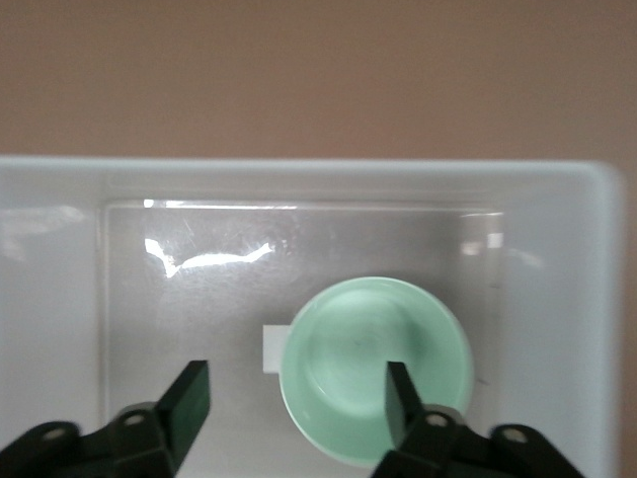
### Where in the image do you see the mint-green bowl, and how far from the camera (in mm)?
x=377, y=367, 294 millimetres

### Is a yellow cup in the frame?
no

